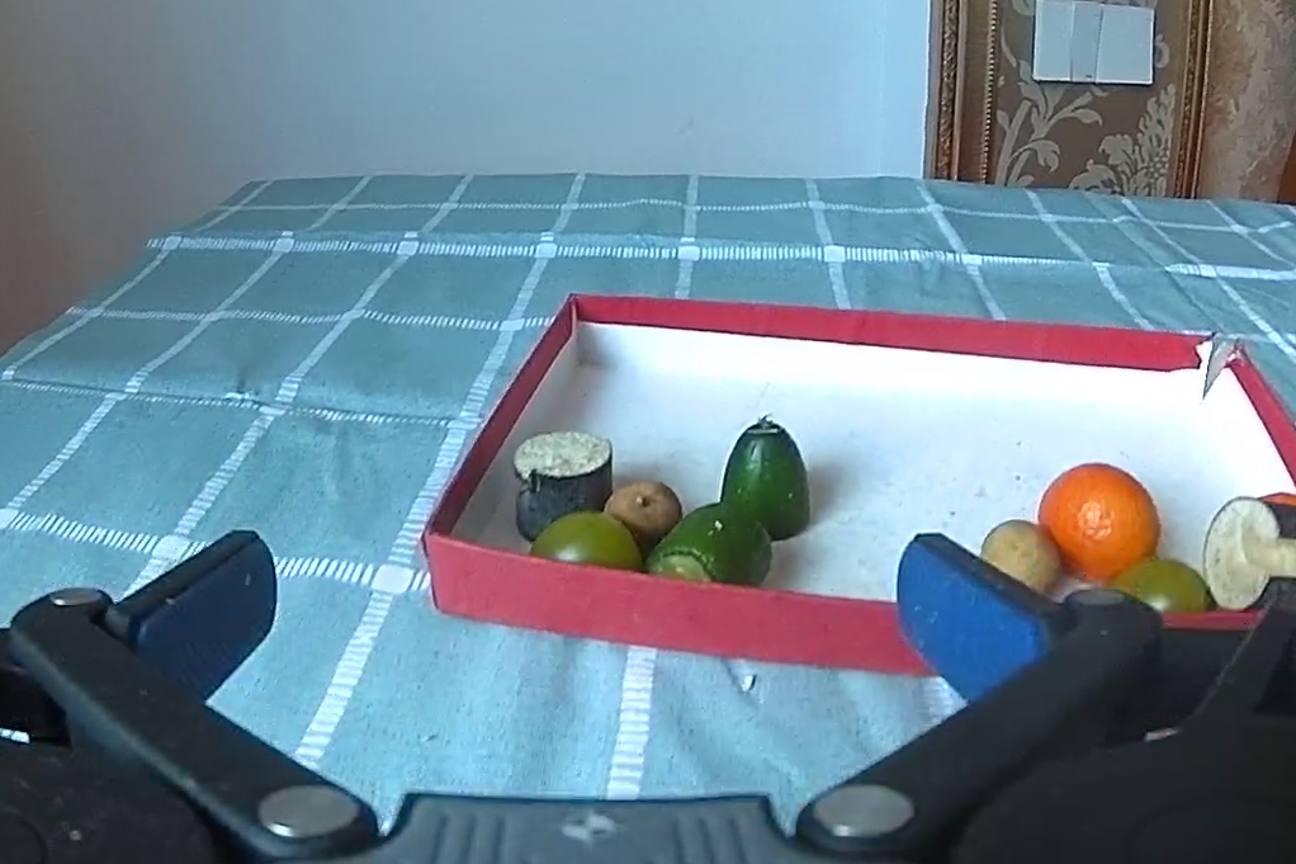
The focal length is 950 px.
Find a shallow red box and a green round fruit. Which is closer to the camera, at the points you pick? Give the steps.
Shallow red box: at (914, 419), depth ~ 38.5 cm
Green round fruit: at (590, 539), depth ~ 28.0 cm
Depths: 28.0 < 38.5
Closer to the camera: green round fruit
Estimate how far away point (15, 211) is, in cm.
88.2
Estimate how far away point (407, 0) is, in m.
0.87
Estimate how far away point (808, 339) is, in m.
0.42
